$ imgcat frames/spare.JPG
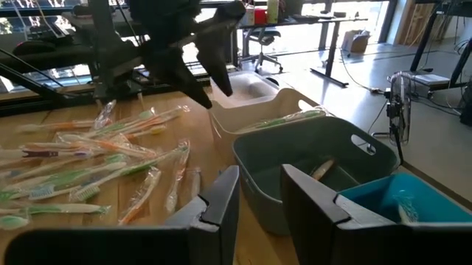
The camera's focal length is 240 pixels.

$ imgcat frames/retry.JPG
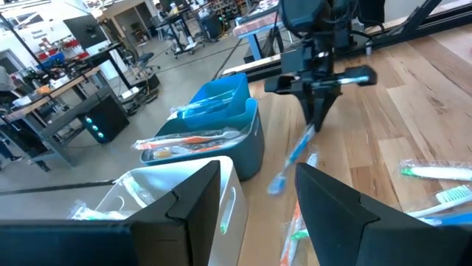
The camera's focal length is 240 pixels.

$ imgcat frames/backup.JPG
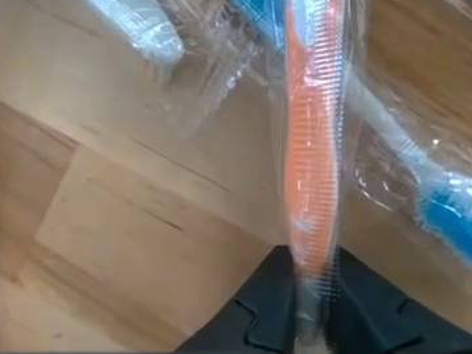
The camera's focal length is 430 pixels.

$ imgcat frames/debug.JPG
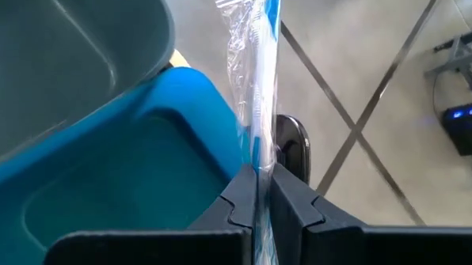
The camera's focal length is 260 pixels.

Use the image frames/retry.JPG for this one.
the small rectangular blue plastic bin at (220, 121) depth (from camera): 0.5 m
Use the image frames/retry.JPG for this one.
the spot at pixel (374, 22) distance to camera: 0.6 m
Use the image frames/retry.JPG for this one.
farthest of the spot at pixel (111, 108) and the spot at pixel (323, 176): the spot at pixel (111, 108)
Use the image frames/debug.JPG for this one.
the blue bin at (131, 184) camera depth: 0.2 m
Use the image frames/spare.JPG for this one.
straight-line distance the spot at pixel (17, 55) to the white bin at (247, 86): 0.8 m
